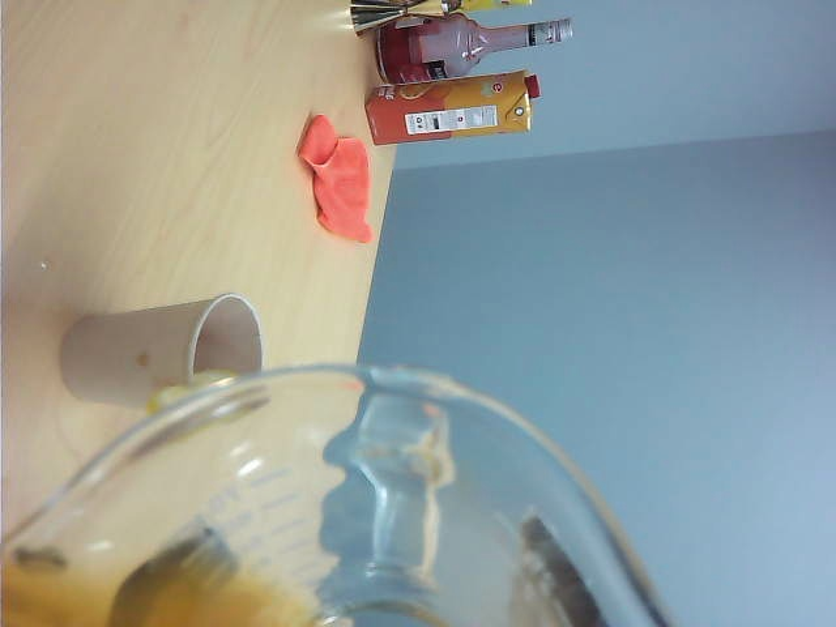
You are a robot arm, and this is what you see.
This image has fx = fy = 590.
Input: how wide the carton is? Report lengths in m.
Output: 0.077 metres.
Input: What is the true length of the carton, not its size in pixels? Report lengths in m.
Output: 0.232 metres.
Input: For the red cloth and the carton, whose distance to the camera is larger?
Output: The carton.
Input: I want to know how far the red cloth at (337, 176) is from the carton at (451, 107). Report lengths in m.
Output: 0.239 metres.
